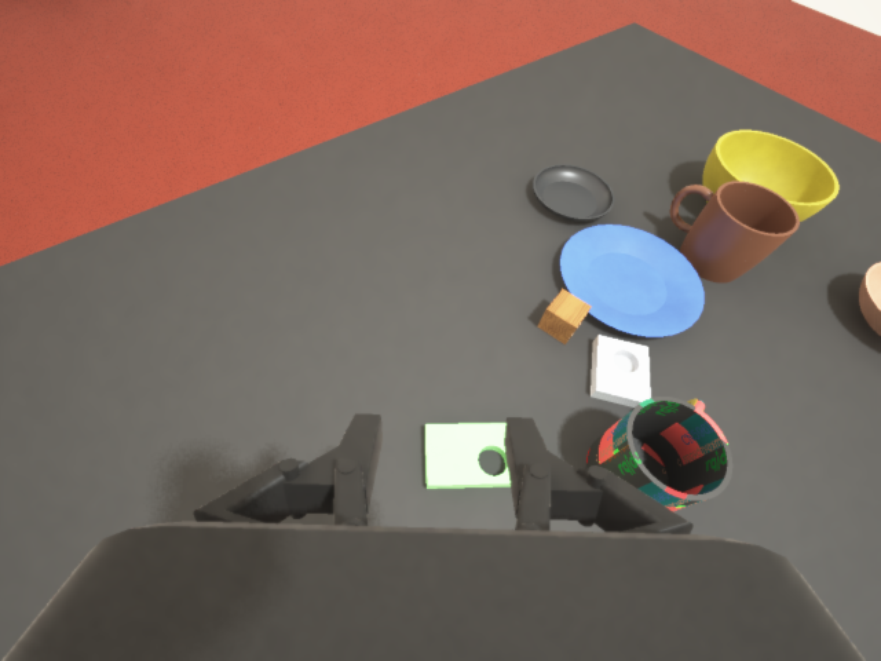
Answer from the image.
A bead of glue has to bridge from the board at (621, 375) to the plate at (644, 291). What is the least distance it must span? 1.1 centimetres
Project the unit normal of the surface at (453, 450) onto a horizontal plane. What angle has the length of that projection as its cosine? 90°
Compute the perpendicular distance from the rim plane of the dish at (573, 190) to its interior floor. 1.5 centimetres
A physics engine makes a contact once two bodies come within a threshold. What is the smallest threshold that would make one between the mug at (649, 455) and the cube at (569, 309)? 10.1 centimetres
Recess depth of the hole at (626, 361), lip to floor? 1.1 centimetres
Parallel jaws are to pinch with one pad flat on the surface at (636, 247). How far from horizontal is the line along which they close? 69°
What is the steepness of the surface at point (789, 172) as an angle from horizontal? 73°
